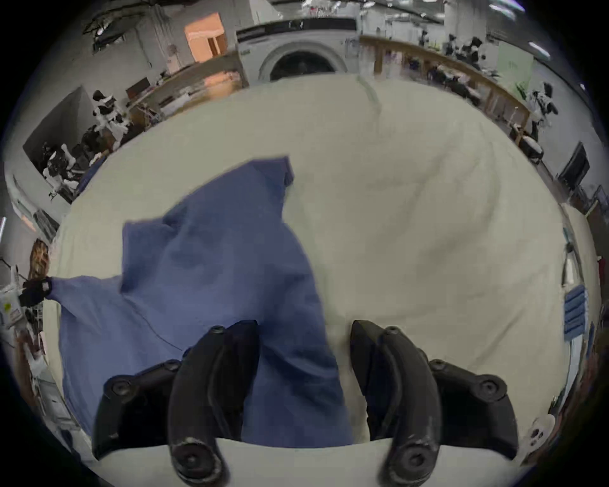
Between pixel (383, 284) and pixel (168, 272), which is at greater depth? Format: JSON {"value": "pixel (168, 272)"}
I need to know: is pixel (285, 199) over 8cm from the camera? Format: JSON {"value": true}
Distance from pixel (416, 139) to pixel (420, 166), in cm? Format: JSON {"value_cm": 6.6}
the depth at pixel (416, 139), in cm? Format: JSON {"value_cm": 19.0}
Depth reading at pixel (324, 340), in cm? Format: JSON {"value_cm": 13.7}
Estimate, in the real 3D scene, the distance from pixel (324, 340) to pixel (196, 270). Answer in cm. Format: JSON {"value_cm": 15.9}
